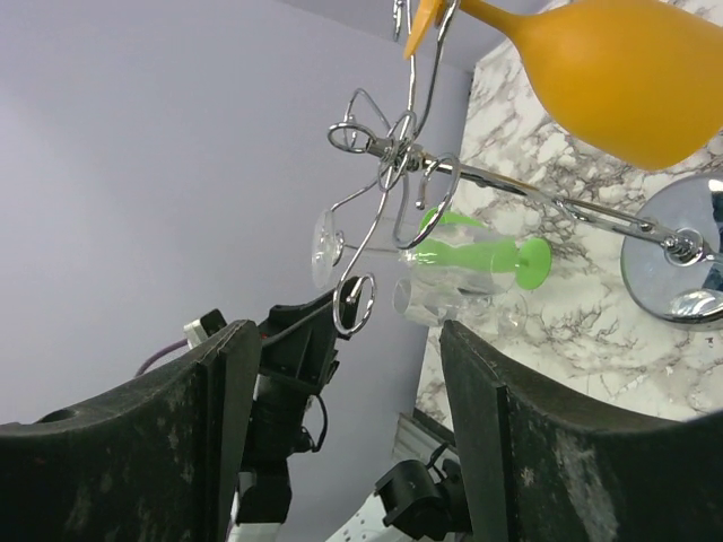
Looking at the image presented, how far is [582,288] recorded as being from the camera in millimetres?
533

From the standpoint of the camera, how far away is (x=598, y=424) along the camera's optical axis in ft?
0.204

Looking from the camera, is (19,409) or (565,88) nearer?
(565,88)

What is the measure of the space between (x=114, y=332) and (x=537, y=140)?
74.2cm

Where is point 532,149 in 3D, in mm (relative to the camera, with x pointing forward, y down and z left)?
(674, -191, -257)

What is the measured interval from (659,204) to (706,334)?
0.130 meters

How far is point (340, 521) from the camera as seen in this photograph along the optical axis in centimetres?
86.4

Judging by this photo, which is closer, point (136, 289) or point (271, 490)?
point (271, 490)

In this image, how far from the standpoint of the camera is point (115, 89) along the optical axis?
0.730 m

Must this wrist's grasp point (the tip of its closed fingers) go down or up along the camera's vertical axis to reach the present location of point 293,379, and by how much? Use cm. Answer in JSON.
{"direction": "down", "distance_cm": 7.7}

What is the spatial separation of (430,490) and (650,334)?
320 millimetres

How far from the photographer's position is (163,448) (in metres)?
0.080

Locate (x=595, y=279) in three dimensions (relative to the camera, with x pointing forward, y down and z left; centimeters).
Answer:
(51.6, 0.6, -27.1)

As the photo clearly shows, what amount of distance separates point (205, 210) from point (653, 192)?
666mm

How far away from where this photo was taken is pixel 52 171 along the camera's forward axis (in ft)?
2.298

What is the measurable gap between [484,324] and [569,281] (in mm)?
179

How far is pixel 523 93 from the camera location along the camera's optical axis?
0.723 m

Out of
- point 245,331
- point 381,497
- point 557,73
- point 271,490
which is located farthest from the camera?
point 381,497

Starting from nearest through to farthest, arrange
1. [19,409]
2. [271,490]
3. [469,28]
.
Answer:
[271,490]
[19,409]
[469,28]

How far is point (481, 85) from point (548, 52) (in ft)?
2.286

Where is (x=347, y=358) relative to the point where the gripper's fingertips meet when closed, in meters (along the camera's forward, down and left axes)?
(0.716, 0.145, 0.029)

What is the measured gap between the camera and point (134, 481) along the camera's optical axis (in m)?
0.070

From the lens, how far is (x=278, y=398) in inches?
17.50

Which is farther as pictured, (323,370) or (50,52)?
(50,52)

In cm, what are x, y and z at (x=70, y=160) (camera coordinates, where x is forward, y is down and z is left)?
(70.9, -18.4, 47.7)

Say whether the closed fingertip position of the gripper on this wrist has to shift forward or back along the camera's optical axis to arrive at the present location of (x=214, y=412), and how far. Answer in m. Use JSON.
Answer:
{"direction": "back", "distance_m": 0.044}

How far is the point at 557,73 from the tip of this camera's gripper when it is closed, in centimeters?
17.7
